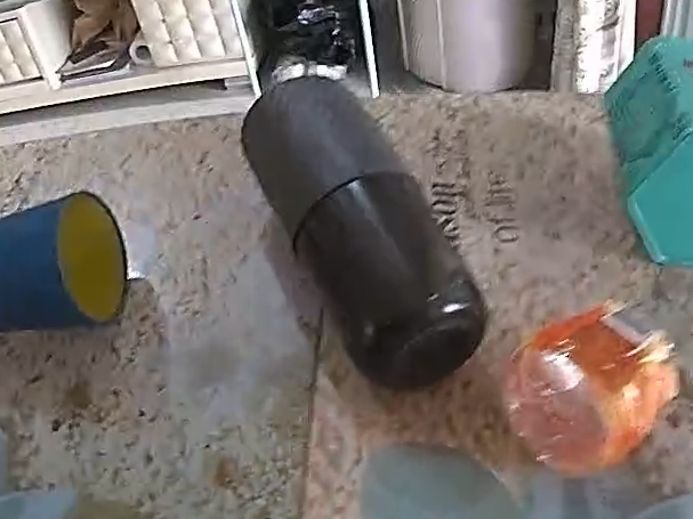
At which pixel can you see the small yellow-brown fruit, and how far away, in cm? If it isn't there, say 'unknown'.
unknown
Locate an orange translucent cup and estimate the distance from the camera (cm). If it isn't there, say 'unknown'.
<593, 386>, 25 cm
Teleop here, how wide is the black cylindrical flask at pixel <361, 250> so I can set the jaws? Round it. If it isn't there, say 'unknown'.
The black cylindrical flask at pixel <361, 250> is roughly 7 cm across.
